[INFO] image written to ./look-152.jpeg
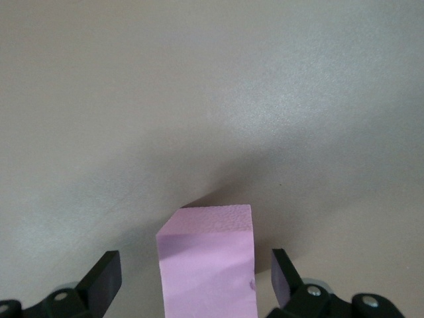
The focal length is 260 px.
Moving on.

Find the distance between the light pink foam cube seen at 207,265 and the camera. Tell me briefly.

About 5.9 inches from the camera.

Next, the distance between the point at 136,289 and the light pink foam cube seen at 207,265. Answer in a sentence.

I get 4.5 inches.

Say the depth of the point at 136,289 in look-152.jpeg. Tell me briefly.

Approximately 8.9 inches.

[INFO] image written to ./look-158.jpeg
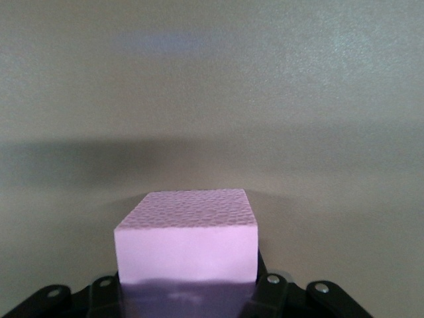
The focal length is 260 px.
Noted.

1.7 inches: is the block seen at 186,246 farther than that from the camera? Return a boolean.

True

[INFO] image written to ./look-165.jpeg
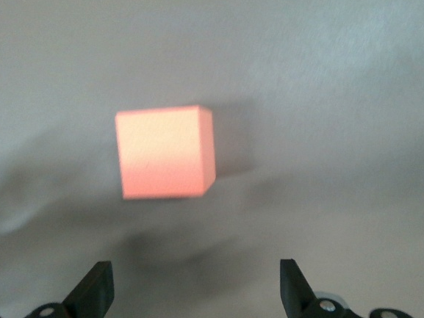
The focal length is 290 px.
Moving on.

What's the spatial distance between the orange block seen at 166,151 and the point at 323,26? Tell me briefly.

approx 6.3 inches

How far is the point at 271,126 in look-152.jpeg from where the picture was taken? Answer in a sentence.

It's about 7.9 inches away.

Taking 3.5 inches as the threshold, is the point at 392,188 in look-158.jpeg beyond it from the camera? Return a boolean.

True

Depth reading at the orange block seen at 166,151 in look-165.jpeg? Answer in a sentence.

It's 7.6 inches away.

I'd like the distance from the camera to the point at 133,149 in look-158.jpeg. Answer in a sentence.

It's about 6.0 inches away.

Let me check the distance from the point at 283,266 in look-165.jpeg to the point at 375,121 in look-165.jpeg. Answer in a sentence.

That's roughly 6.1 inches.

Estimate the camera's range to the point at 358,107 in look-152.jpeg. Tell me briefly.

Around 7.6 inches.

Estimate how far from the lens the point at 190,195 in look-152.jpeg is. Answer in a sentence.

It's 8.4 inches away.

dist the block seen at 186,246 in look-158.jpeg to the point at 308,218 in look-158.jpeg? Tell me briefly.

Best guess: 3.7 inches.

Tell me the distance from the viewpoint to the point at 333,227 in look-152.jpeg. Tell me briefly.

8.0 inches.

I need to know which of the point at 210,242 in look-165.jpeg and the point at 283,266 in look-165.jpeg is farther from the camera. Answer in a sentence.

It's the point at 210,242 in look-165.jpeg.

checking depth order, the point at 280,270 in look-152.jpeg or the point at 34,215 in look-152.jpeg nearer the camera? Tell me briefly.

The point at 280,270 in look-152.jpeg.

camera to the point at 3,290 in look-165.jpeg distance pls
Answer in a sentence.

I'd say 11.5 inches.

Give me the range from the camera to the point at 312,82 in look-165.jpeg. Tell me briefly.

Roughly 9.1 inches.

